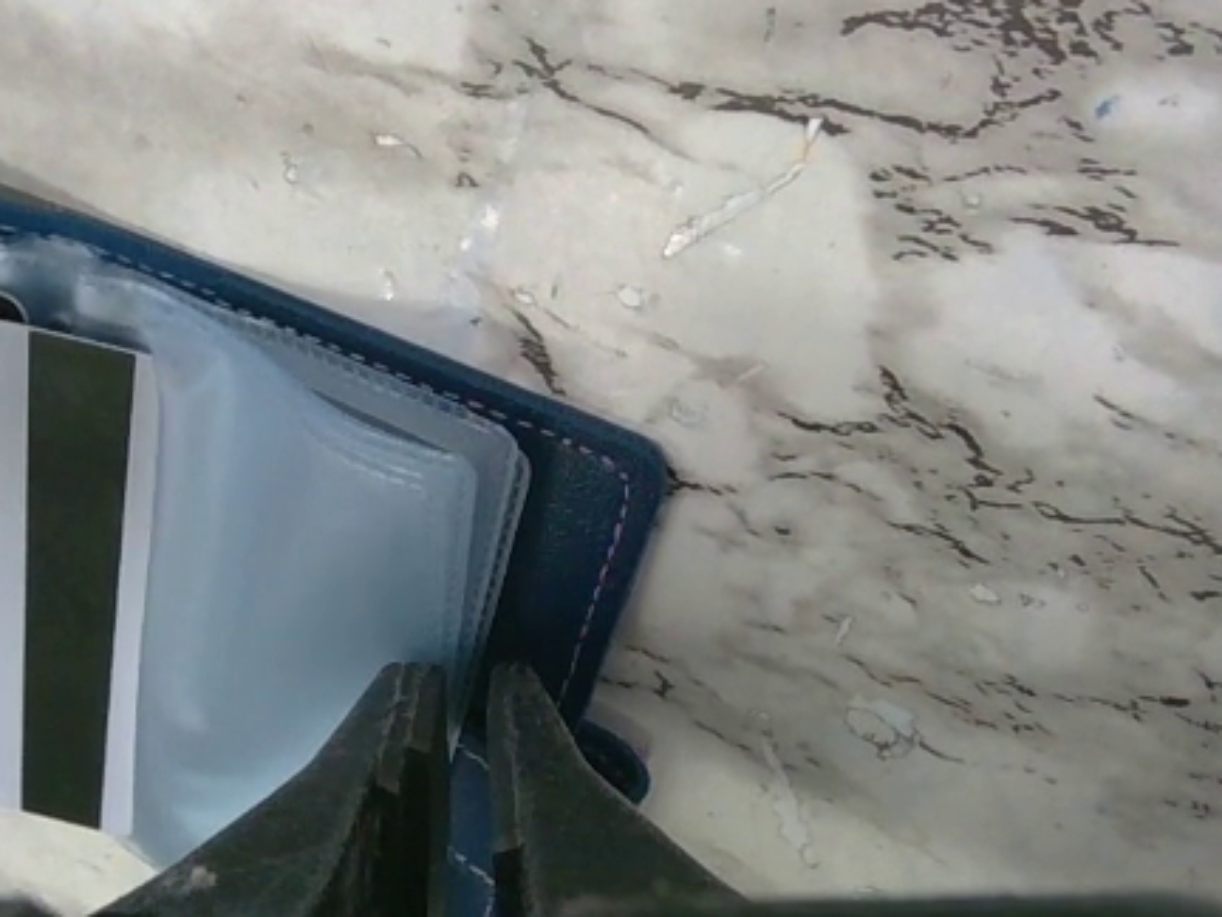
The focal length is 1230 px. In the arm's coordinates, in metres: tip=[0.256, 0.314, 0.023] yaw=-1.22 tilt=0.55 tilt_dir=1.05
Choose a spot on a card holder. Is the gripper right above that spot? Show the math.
Card holder: at (598, 476)
Where the gripper would land: (501, 643)
Error right in the picture ≈ 0.014 m
Error up in the picture ≈ 0.027 m
Picture right, in the arm's axes = (cos(yaw), sin(yaw)) = (cos(-1.22), sin(-1.22)) = (0.344, -0.939)
Picture up, in the arm's axes = (-sin(yaw), cos(yaw)) = (0.939, 0.344)
Move = error right * picture right + error up * picture up = 0.014 * (0.344, -0.939) + 0.027 * (0.939, 0.344) = (0.030, -0.004) m
Goal = tip + move = (0.256, 0.314) + (0.030, -0.004) = (0.286, 0.310) m
Distance to move = sqrt(0.030^2 + (-0.004)^2) = 0.030 m
Lined up (within 0.02 m)? 0.030 >= 0.02, so no
